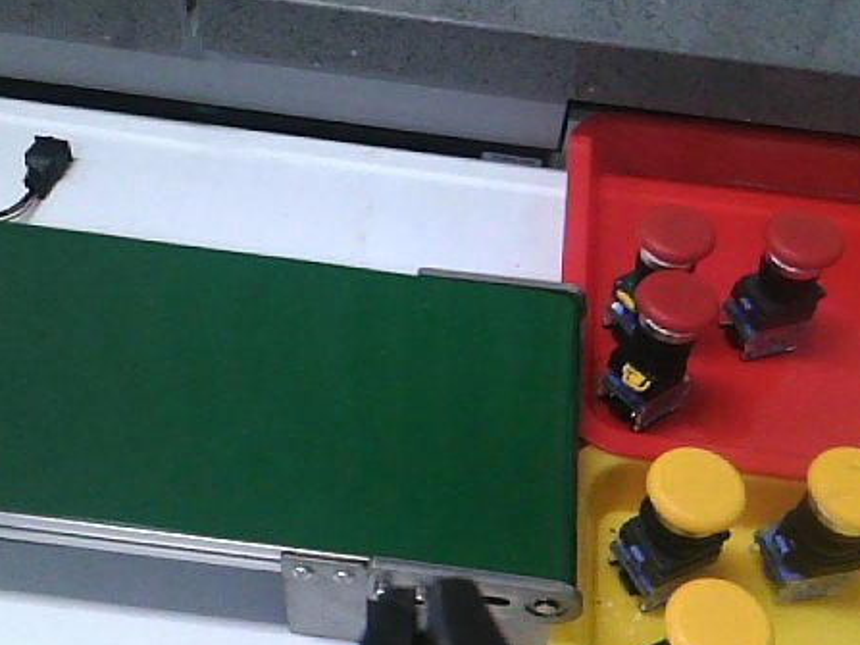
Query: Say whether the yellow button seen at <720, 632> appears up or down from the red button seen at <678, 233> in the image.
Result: down
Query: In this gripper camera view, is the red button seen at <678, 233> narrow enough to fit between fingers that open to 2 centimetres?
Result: nope
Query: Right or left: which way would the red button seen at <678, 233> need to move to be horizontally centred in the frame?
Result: left
